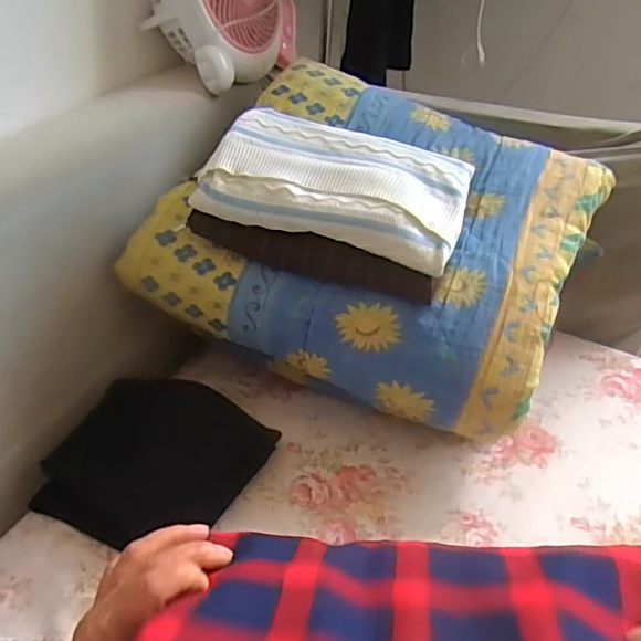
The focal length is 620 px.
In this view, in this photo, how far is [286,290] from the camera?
0.717m

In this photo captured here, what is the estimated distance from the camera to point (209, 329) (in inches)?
30.53

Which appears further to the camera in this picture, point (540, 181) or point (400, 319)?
point (540, 181)

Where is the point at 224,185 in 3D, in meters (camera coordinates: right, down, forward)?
(-0.108, -0.153, 0.696)

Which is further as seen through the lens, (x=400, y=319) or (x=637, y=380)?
(x=637, y=380)

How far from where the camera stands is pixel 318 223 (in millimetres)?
669

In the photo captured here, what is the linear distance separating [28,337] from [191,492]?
0.281 m

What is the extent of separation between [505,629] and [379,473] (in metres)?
0.447

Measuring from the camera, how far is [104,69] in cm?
95.3

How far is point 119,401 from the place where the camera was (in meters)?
0.765

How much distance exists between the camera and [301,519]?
26.93 inches

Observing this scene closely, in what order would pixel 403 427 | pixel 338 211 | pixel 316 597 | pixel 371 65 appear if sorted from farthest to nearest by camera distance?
1. pixel 371 65
2. pixel 403 427
3. pixel 338 211
4. pixel 316 597

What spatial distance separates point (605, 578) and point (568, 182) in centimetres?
59.9

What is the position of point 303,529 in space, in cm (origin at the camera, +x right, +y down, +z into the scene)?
(-1.9, 22.9, 67.4)

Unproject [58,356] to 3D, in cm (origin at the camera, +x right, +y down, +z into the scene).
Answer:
(-32.1, 4.4, 75.4)

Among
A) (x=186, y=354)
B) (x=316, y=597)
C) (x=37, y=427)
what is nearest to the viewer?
(x=316, y=597)

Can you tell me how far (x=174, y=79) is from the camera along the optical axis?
102.4 cm

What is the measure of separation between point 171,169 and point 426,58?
3.276 feet

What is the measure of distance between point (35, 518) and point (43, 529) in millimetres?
26

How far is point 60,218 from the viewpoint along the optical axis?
74.0cm

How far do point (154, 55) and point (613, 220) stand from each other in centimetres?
77.6

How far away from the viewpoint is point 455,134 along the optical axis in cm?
90.2
